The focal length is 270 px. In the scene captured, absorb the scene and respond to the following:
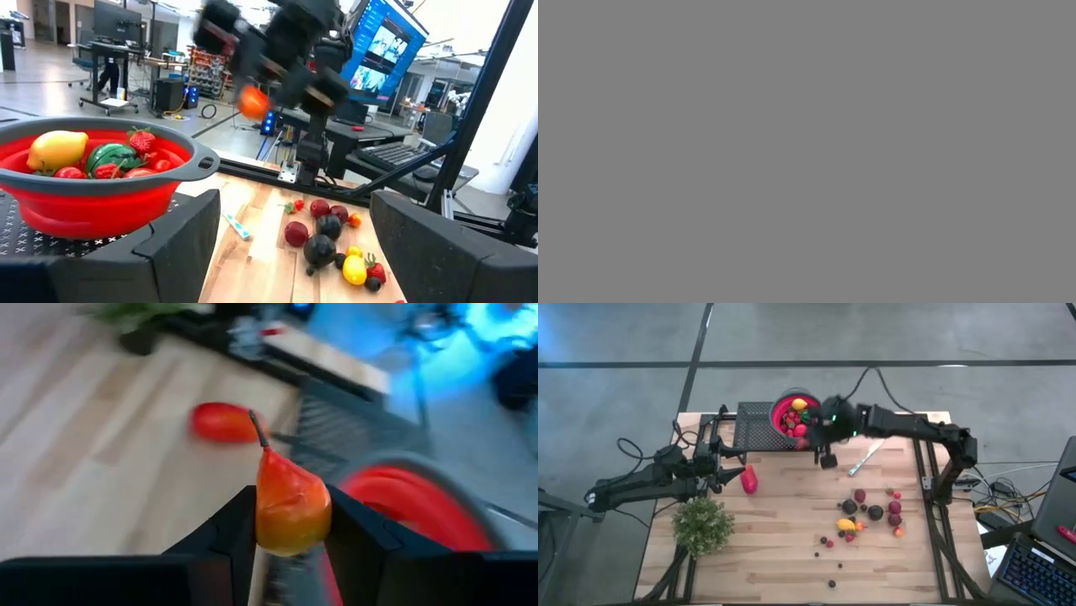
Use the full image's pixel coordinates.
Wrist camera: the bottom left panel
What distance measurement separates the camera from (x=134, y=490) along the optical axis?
352 millimetres

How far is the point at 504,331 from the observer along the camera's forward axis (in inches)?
125.10

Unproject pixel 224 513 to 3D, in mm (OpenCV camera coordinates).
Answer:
(-13, 17, 78)

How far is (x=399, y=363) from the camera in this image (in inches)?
93.70

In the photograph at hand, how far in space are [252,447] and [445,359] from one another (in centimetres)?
302.4

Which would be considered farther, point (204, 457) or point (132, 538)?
point (204, 457)

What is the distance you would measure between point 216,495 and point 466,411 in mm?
2712

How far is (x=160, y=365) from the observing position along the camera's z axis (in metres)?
0.460

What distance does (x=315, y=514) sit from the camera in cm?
8.7

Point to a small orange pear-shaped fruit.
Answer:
[287,504]

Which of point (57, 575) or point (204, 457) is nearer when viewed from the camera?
point (57, 575)

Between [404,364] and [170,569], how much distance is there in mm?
2767

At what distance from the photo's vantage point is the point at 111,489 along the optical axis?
0.342 m

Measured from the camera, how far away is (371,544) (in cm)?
6.5

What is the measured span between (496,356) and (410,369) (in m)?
1.398

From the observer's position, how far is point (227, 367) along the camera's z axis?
51.0 centimetres

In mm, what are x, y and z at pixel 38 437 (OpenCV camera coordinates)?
(-291, -22, 341)
